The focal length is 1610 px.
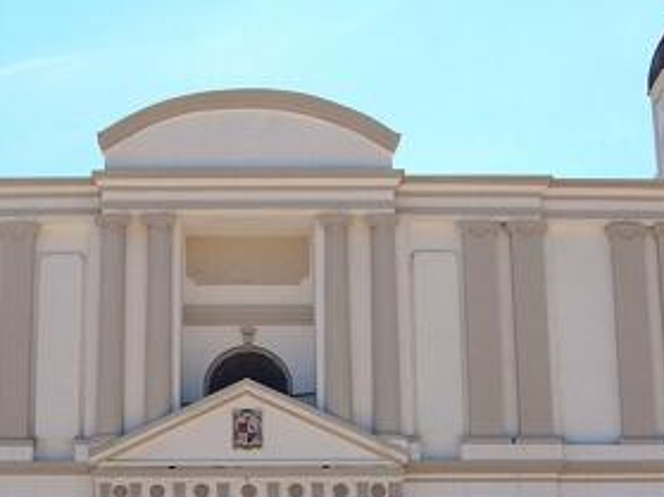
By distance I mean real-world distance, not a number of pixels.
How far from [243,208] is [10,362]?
6.21 metres

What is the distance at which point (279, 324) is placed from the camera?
3719 cm

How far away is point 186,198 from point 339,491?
294 inches

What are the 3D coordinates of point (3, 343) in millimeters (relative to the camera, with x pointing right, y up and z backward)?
(-7286, -2106, -35467)

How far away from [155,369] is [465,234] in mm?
7656

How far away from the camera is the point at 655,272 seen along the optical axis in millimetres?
37071

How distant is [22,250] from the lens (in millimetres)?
36161

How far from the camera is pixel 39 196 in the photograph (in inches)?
1432

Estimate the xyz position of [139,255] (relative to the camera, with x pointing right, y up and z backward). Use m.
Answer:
(-4.30, -0.16, -35.86)

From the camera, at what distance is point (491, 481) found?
34.7 m

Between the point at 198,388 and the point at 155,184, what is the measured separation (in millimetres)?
4787

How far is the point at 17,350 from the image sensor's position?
35.4 m

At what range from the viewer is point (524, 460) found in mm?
34729

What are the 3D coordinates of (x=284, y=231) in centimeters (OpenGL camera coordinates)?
(-111, 38, -3751)

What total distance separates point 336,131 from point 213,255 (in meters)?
4.19

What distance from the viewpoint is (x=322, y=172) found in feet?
119

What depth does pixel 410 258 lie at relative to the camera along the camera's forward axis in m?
36.6

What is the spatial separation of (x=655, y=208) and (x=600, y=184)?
56.7 inches
